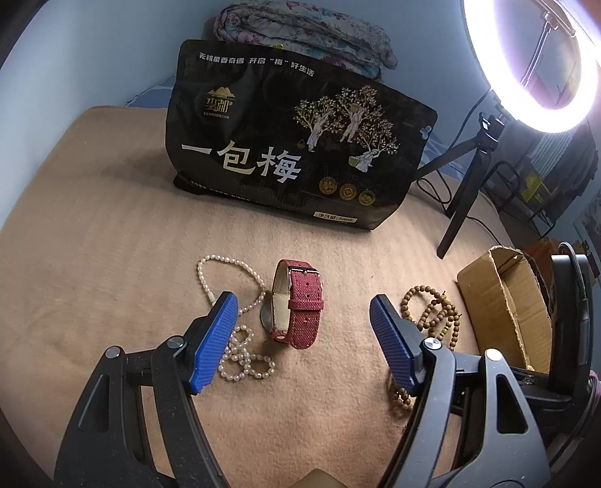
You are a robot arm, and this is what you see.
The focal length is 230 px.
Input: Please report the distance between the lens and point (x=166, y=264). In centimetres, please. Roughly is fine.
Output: 16 centimetres
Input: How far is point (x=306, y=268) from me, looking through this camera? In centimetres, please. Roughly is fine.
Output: 14 centimetres
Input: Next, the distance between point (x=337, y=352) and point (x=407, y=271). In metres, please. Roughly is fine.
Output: 0.13 metres
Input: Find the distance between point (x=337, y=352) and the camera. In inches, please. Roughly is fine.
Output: 6 inches
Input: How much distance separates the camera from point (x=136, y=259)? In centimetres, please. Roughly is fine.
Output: 15 centimetres
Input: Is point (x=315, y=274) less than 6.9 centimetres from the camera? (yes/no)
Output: no
